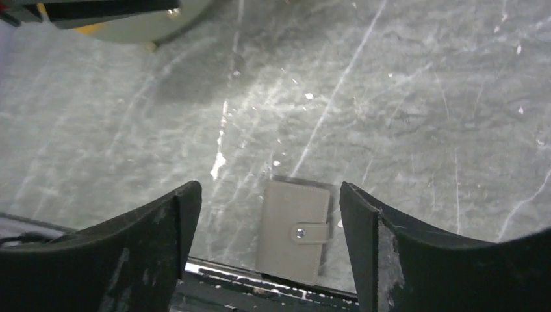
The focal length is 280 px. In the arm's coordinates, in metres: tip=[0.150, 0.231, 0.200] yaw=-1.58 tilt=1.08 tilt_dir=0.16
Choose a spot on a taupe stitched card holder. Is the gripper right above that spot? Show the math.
Taupe stitched card holder: at (293, 235)
Going straight down, the gripper lands at: (326, 199)
Error right in the image ≈ -0.038 m
Error up in the image ≈ -0.040 m
Image right, in the arm's axes = (cos(yaw), sin(yaw)) = (cos(-1.58), sin(-1.58)) = (-0.009, -1.000)
Image up, in the arm's axes = (-sin(yaw), cos(yaw)) = (1.000, -0.009)
Move = error right · image right + error up · image up = -0.038 · (-0.009, -1.000) + (-0.040) · (1.000, -0.009) = (-0.040, 0.038) m
Goal = tip + move = (0.150, 0.231) + (-0.040, 0.038) = (0.110, 0.269) m
Length of the move = √((-0.040)² + 0.038²) = 0.055 m
Lined up (within 0.02 m)? 0.055 ≥ 0.02, so no
